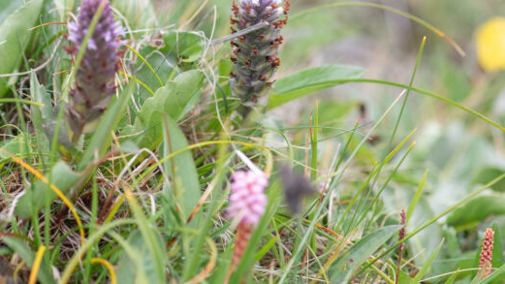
Estimate the distance between the camera and the pink flower spike at pixel column 247, row 197. [inches]
=> About 9.0 inches
camera to the spot at column 222, row 122 distance pls
[inches]
=> About 12.4 inches
From where the camera stands, is the spot at column 95, row 50 or the spot at column 54, row 37 closer?
=> The spot at column 95, row 50
From where this photo was taken, how far away is the spot at column 334, row 113, in inches?
=> About 15.8 inches
How far is the pink flower spike at pixel column 247, row 197 located from the spot at column 222, row 122, in inches?
=> About 3.4 inches
